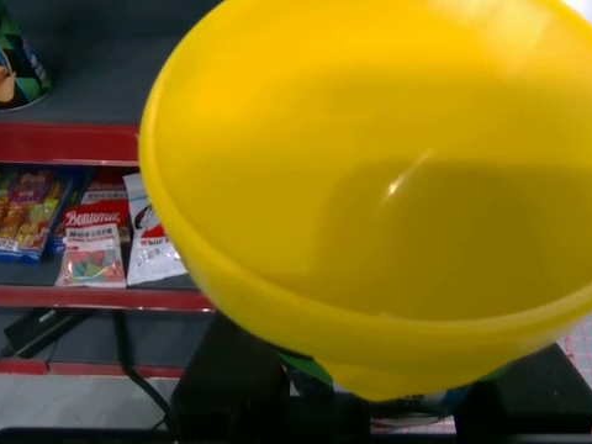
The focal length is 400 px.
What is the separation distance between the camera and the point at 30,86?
1.280 ft

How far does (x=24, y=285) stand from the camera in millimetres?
757

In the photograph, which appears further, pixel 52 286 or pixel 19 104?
pixel 52 286

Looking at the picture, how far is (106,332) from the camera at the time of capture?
1108 millimetres

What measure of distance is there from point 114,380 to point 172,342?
19.9cm

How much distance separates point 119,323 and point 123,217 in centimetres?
47.1

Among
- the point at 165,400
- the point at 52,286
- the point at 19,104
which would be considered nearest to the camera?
the point at 19,104

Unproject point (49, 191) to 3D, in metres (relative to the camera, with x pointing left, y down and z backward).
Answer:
(0.480, -0.059, -0.824)

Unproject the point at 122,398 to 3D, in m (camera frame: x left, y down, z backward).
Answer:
(0.457, 0.470, -1.098)

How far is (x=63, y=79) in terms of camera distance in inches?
16.55

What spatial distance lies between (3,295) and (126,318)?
1.242 feet

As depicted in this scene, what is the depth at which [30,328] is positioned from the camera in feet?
3.552

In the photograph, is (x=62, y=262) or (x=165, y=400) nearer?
(x=62, y=262)

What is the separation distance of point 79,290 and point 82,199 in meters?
0.184

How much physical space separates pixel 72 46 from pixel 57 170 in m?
0.473

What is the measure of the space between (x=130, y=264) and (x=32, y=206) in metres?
0.239

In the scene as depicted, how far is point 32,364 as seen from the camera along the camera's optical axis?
1.090m

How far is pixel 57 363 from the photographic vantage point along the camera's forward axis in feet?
3.568

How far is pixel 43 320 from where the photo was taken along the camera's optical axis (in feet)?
3.578

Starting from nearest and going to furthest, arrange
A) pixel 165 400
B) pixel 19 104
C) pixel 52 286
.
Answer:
pixel 19 104, pixel 52 286, pixel 165 400

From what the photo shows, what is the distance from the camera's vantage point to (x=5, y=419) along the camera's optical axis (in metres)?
1.107

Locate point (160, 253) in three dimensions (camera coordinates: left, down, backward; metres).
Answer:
(0.241, 0.058, -0.743)

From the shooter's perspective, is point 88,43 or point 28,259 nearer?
point 88,43
